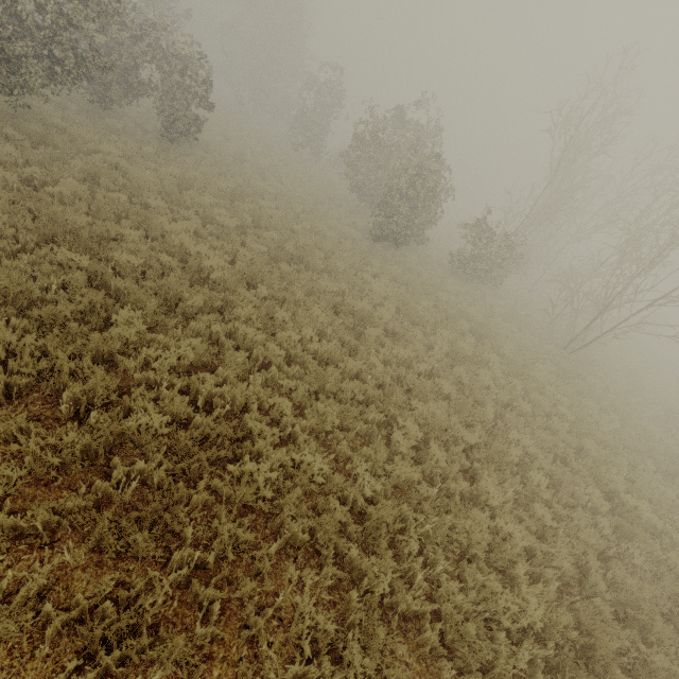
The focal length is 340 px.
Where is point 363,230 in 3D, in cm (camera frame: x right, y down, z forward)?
(131, -595, 1858)

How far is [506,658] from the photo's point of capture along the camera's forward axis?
4148mm

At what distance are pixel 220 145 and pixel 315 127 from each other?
1347 centimetres

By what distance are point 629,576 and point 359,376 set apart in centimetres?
631

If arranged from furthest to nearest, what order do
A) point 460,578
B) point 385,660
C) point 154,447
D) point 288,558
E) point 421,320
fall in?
point 421,320
point 460,578
point 154,447
point 288,558
point 385,660

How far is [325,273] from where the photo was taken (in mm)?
11305

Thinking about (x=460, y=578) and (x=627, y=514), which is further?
(x=627, y=514)

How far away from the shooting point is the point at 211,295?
7.22 metres

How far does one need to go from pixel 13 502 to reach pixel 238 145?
25.0 m

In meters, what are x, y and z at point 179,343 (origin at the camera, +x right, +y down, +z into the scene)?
(-2.82, 0.07, 6.00)

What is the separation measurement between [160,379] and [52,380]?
4.46 feet

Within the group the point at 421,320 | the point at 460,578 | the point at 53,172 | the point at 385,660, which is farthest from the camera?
the point at 421,320

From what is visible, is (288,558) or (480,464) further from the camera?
(480,464)

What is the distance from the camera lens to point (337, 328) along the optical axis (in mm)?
8797

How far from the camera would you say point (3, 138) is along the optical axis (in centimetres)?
934

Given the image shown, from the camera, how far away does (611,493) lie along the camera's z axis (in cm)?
843

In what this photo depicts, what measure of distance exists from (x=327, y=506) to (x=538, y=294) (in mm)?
27673

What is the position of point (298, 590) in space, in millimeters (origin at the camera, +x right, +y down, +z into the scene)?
(-487, 2991, 4047)

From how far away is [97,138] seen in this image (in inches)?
491

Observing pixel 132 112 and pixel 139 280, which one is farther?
pixel 132 112

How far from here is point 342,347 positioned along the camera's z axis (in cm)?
884
